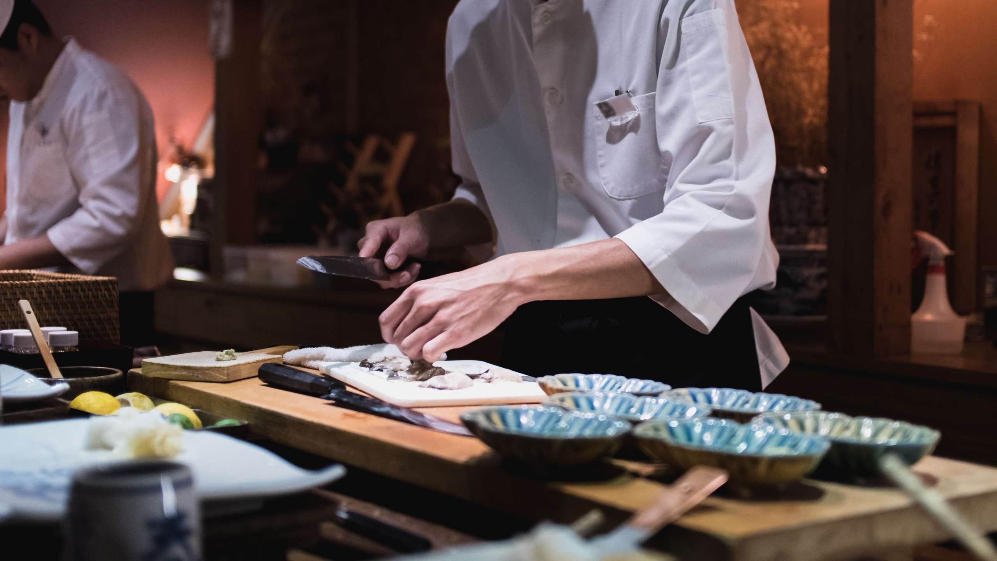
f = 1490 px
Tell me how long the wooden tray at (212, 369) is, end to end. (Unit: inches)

It's 7.8 inches long.

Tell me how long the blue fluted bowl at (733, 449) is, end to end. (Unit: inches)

It's 6.8 inches long.

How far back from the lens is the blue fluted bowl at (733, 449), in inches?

Maybe 54.3 inches.

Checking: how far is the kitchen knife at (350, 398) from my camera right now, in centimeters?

It's 168.1 centimeters away.

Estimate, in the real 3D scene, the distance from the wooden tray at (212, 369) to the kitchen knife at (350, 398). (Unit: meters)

My estimate is 0.275 meters.

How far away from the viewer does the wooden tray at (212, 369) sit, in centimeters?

It's 187.5 centimeters away.

